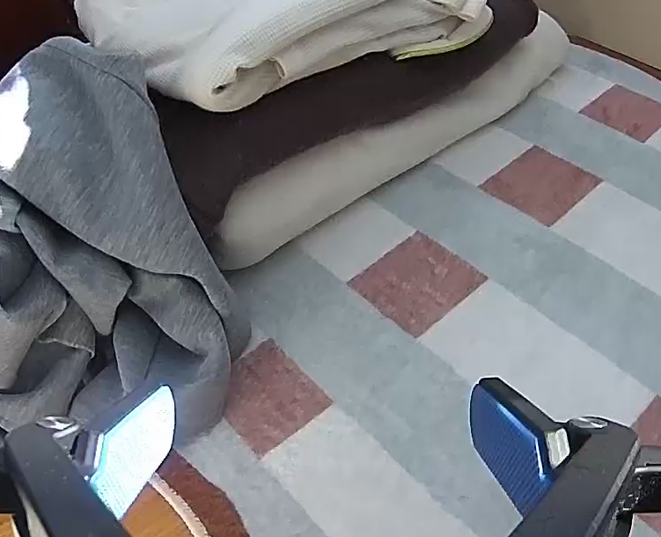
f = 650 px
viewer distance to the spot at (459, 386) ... 376 millimetres.
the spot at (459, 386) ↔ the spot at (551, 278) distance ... 105 millimetres.
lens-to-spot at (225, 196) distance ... 426 millimetres.
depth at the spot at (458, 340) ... 398 millimetres.
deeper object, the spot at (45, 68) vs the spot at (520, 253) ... The spot at (520, 253).
